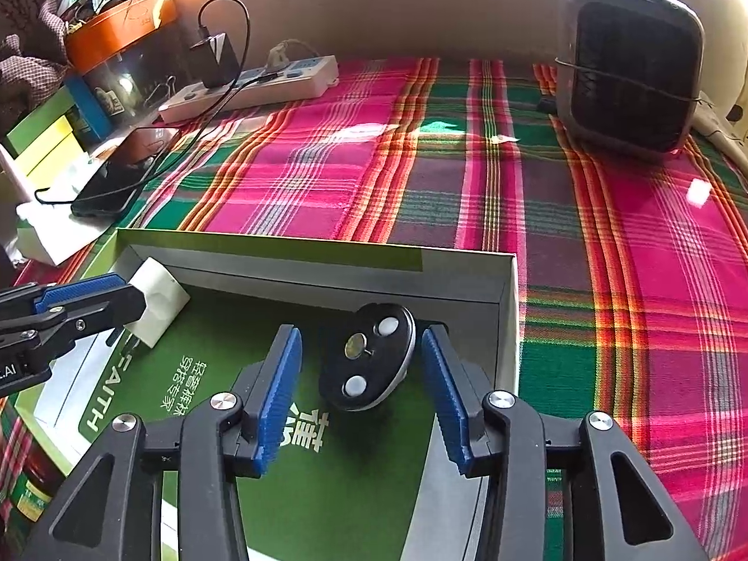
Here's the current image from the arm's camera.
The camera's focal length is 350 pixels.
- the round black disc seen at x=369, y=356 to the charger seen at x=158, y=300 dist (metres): 0.118
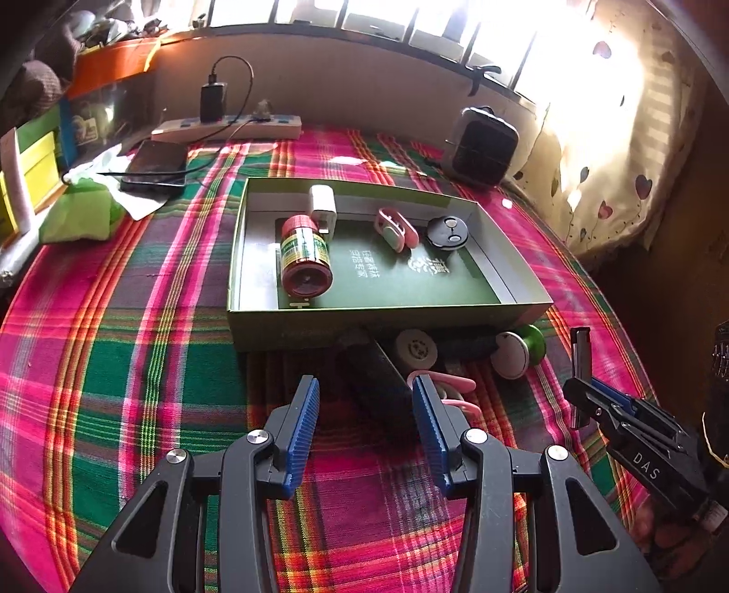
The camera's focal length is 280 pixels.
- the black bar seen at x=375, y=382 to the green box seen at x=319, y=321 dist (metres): 0.042
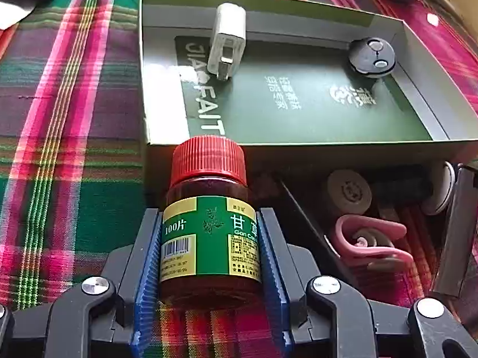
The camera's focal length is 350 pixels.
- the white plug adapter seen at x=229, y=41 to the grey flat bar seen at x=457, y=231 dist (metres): 0.177
